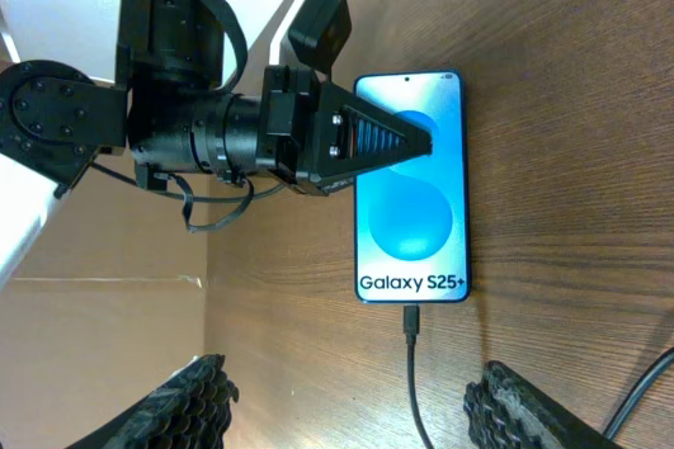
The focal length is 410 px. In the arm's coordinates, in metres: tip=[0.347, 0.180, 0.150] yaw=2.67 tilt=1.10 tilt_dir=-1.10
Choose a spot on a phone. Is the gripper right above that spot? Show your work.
Phone: at (413, 249)
Spot straight below the gripper: (662, 332)
Offset right in the image ~ -0.125 m
Offset up in the image ~ 0.043 m
Image right, in the arm's axes = (cos(yaw), sin(yaw)) = (cos(2.67), sin(2.67)) = (-0.891, 0.454)
Image up, in the arm's axes = (-sin(yaw), cos(yaw)) = (-0.454, -0.891)
Move = offset right * image right + offset up * image up = -0.125 * (-0.891, 0.454) + 0.043 * (-0.454, -0.891) = (0.092, -0.095) m
Target = tip + move = (0.347, 0.180) + (0.092, -0.095) = (0.439, 0.085) m
Length of the move = sqrt(0.092**2 + (-0.095)**2) = 0.132 m
Lined up (within 0.02 m)? 0.132 >= 0.02, so no
